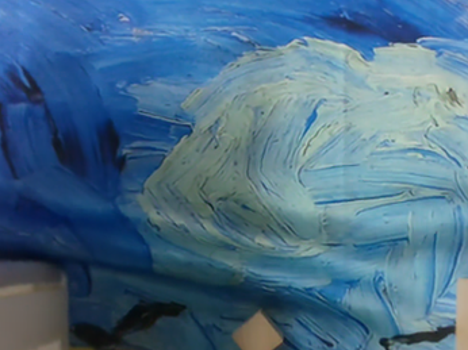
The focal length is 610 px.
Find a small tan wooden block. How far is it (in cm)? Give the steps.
Position in the image: (257, 335)
Edges: (242, 349), (272, 326)
Span in pixels = sqrt((272 - 242)^2 + (349 - 326)^2) = 38 px
Physical span: about 2.1 cm
Depth = focal length * physical span / span in pixels = 610 * 2.1 / 38 = 33.7 cm
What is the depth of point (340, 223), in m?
0.344
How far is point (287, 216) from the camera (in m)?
0.344
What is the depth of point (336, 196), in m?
0.345
